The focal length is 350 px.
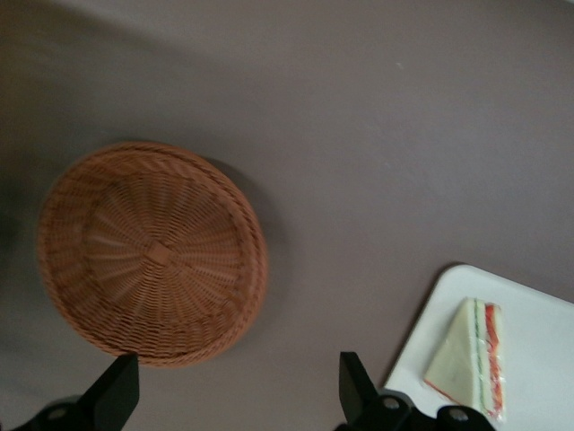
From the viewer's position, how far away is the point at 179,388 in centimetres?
53.1

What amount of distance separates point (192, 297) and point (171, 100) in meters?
0.264

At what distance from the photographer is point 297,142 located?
0.447 m

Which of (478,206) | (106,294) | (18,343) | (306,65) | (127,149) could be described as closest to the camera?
(127,149)

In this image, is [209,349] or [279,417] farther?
[279,417]

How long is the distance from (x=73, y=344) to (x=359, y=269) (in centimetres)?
44.1

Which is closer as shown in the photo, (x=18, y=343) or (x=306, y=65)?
(x=306, y=65)

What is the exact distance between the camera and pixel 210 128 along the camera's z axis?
0.448m

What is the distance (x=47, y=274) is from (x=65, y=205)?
0.093m

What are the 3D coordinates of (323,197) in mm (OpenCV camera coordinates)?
(45, -30, 460)

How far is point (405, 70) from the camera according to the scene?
42.4 cm

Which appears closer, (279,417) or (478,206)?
(478,206)

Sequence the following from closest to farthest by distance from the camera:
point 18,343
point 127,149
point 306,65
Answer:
point 127,149 < point 306,65 < point 18,343

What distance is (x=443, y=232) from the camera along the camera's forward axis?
1.522 ft

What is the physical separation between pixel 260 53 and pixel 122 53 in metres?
0.174

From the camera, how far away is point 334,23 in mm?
417

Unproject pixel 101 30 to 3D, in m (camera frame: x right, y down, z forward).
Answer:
(-0.233, -0.235, 0.429)

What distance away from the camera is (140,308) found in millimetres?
490

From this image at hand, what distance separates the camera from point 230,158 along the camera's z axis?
17.88 inches

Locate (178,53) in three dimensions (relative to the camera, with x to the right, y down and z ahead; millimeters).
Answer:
(-139, -207, 431)

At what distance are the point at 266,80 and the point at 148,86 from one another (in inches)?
5.96

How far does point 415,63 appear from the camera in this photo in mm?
422

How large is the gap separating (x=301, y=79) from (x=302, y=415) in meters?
0.485
